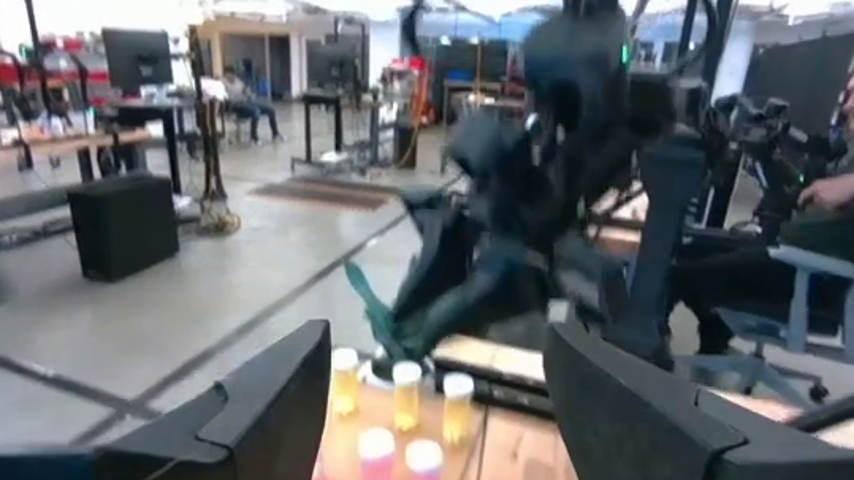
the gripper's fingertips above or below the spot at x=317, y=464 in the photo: Above.
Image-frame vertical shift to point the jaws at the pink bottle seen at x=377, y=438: Down.
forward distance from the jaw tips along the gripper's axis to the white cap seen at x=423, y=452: 0.23 m.
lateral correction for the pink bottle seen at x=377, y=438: Left.
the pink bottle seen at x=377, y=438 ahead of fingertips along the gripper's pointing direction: 0.23 m.
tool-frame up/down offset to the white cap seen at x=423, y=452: Down by 0.22 m.
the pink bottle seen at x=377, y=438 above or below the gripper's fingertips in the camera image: Below.
